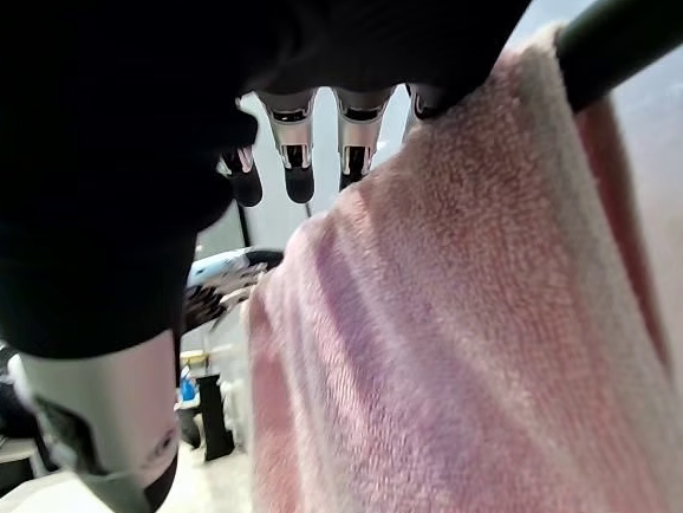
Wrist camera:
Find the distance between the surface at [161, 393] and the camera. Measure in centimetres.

7.0 cm.

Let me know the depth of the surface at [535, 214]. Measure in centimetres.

8.3 cm.

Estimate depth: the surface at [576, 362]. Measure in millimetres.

79 mm.

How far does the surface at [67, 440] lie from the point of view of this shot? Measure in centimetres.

6.5 cm.

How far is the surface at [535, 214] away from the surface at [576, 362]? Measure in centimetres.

3.2 cm.

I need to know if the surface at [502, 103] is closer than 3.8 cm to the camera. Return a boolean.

False

